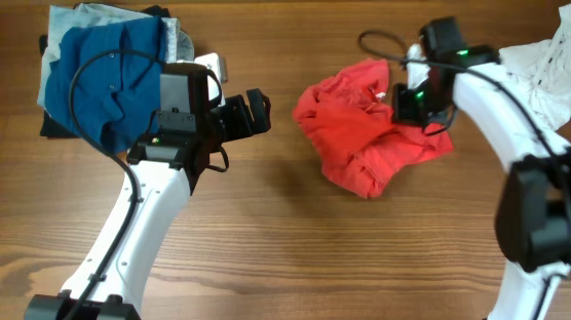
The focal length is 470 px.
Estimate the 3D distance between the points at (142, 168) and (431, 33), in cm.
47.4
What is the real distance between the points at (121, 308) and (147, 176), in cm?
16.3
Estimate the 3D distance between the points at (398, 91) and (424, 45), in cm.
9.1
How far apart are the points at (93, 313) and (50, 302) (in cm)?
3.8
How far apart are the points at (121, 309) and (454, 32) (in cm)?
58.5
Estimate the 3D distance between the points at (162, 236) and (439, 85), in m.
0.421
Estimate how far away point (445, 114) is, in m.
0.830
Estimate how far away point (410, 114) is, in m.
0.802
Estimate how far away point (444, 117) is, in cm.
82.8
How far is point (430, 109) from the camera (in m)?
0.770
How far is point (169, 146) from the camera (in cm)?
55.5
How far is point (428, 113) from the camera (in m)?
0.785
